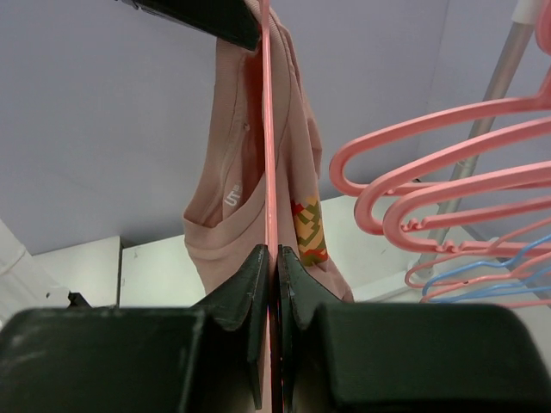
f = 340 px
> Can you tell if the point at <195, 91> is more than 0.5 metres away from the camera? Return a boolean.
true
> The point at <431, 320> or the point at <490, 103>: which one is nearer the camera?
the point at <431, 320>
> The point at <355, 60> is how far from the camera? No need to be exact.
0.66 metres
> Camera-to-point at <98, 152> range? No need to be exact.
0.62 metres
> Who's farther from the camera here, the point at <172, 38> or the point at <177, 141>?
the point at <177, 141>
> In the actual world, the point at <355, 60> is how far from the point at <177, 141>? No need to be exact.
0.38 metres
